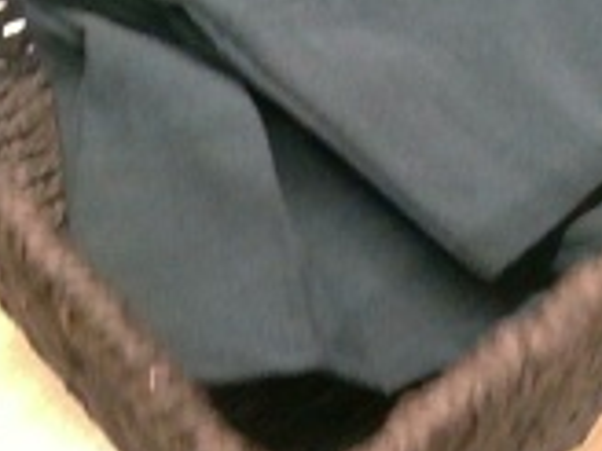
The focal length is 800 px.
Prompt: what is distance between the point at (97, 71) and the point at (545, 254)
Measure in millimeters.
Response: 149 millimeters.

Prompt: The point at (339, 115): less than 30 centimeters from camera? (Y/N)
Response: Y.

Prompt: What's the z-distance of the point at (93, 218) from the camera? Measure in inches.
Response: 9.4 inches.

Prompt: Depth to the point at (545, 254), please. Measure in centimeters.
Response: 22.8 centimeters.

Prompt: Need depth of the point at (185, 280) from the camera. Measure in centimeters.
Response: 20.9 centimeters.

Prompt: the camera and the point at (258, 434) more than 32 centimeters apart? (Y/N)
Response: N.

